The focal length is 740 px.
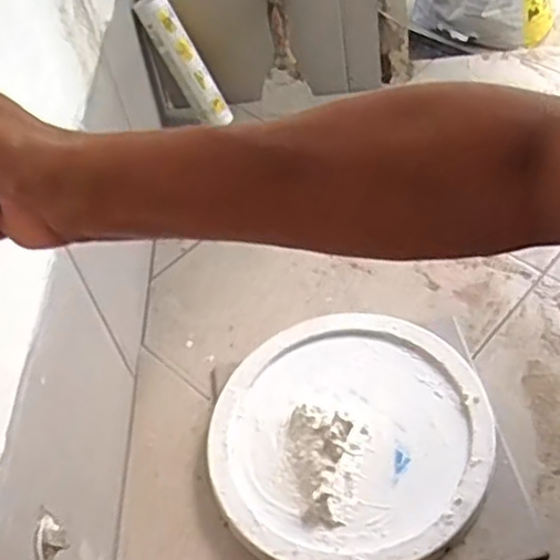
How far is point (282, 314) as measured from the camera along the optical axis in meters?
0.954

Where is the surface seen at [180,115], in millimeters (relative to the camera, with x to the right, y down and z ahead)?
(-161, -278, 1253)

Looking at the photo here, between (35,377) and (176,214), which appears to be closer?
(176,214)

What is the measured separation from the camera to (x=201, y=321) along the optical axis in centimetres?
97.2

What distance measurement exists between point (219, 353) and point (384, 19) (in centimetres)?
62.3

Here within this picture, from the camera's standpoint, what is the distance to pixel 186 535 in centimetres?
79.5

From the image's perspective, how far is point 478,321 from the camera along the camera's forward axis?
0.916m

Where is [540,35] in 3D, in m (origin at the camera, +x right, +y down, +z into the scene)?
(0.514, -0.480, 1.377)

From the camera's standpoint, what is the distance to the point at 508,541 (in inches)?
28.95

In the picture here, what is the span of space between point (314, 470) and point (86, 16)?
583 millimetres

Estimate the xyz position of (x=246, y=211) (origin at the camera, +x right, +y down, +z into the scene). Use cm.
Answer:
(-1.6, -3.5, 37.7)

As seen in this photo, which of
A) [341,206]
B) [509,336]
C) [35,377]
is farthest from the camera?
[509,336]

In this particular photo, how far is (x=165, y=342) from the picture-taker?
965 millimetres

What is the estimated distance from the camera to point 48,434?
0.662 metres

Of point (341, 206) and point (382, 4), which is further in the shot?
point (382, 4)

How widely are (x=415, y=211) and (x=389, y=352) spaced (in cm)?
51.7

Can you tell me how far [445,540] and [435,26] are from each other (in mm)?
1050

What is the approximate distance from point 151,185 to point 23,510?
13.69 inches

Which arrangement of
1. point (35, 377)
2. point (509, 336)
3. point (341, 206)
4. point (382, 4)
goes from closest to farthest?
point (341, 206) → point (35, 377) → point (509, 336) → point (382, 4)

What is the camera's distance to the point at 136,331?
0.971m

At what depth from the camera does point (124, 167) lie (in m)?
0.368

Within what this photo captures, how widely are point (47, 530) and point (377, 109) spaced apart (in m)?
0.452

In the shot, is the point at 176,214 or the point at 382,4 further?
the point at 382,4
